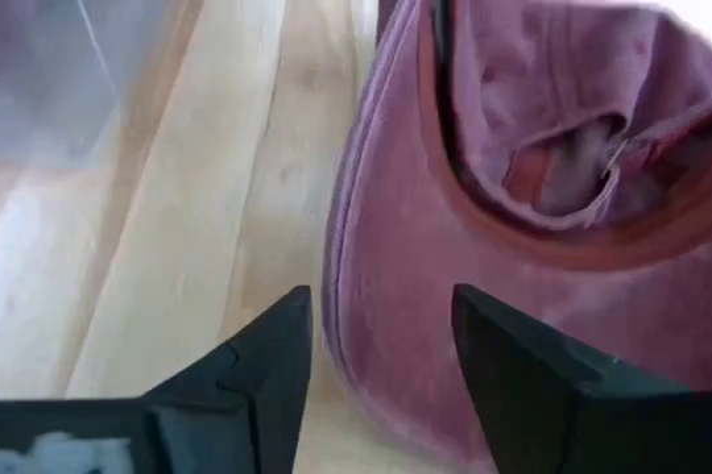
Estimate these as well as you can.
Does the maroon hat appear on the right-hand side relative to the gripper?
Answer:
yes
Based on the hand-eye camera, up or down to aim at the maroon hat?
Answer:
That's a move up.
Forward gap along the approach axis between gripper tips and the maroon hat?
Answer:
Close to 75 mm.
